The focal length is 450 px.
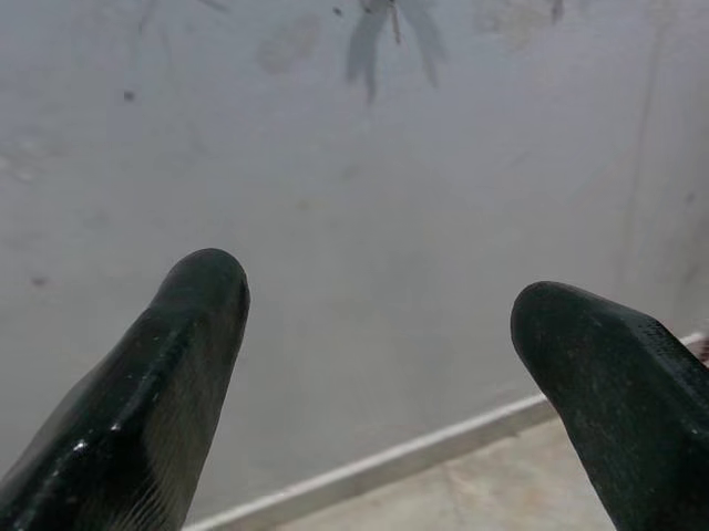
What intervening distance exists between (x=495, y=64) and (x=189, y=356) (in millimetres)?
619

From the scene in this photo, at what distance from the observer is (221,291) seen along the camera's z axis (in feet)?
0.285

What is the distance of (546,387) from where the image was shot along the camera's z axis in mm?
92

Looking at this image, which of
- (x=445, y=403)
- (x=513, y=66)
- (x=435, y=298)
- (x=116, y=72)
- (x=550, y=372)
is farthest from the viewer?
(x=445, y=403)

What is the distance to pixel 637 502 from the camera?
6.7 cm

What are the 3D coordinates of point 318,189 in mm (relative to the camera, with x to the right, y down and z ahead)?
(-48, -90, 592)

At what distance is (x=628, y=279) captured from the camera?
874 mm

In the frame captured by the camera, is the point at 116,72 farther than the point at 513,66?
No

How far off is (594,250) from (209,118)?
69.5cm

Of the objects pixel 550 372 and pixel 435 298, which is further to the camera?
pixel 435 298

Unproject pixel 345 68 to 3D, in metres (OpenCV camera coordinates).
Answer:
(-0.011, -0.224, 0.530)

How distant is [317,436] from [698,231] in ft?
2.757

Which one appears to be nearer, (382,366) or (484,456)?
(382,366)

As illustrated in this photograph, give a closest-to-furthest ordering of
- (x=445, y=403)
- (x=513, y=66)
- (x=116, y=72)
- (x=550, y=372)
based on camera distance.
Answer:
(x=550, y=372)
(x=116, y=72)
(x=513, y=66)
(x=445, y=403)

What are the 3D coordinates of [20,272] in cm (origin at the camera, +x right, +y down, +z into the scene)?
(-39.8, 1.9, 53.1)

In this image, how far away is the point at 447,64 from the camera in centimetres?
56.4

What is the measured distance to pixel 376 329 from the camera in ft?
2.458

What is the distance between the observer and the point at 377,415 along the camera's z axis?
0.841m

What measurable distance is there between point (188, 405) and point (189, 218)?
52.8 cm

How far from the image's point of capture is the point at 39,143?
476 mm

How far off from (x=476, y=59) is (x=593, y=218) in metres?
0.391

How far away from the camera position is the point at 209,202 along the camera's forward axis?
558mm

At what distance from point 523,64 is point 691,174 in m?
0.456
